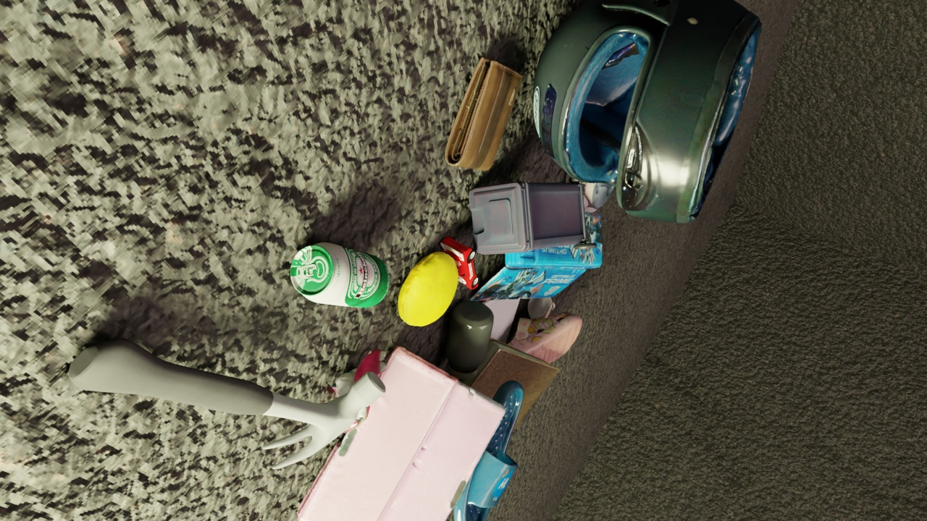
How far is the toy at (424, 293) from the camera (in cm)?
78.2
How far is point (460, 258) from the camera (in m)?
0.815
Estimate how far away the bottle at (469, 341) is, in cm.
93.3
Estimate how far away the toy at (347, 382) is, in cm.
72.4
